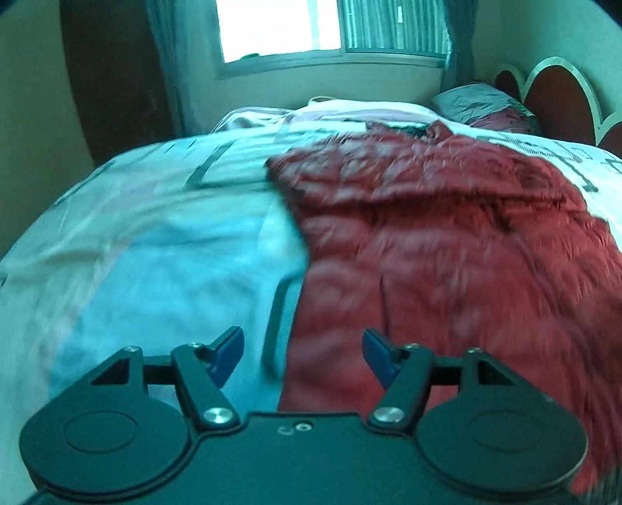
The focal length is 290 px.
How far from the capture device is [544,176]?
313mm

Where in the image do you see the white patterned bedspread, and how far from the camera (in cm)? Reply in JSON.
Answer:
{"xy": [163, 249], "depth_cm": 27.9}

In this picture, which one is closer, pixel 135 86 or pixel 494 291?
pixel 494 291

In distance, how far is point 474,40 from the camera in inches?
49.34

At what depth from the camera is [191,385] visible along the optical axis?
0.072 meters

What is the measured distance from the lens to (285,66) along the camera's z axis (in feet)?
4.972

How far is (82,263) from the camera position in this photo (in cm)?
27.4

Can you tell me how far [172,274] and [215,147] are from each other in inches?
14.51

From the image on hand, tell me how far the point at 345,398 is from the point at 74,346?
23.1 centimetres

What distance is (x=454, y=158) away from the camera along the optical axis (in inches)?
13.61

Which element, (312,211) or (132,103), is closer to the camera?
(312,211)

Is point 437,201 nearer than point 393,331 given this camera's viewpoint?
No

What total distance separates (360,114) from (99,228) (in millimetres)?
693

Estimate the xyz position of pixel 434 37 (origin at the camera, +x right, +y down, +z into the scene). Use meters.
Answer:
(0.851, -1.506, 1.381)

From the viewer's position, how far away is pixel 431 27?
133.8 centimetres

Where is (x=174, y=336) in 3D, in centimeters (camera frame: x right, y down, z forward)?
(-10.0, 5.6, 19.8)

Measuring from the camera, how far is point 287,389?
6.12 inches

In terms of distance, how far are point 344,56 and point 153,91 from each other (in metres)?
1.240
